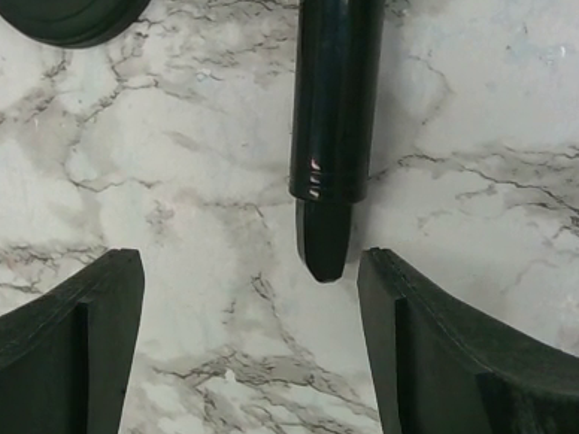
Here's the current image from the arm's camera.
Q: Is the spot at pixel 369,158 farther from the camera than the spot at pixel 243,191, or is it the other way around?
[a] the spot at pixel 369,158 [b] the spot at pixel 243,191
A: b
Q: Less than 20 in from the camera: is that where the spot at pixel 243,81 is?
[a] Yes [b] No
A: a
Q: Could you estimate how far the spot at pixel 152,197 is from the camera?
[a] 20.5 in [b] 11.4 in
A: b
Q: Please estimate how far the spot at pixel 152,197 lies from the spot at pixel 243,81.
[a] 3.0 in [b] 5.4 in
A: a
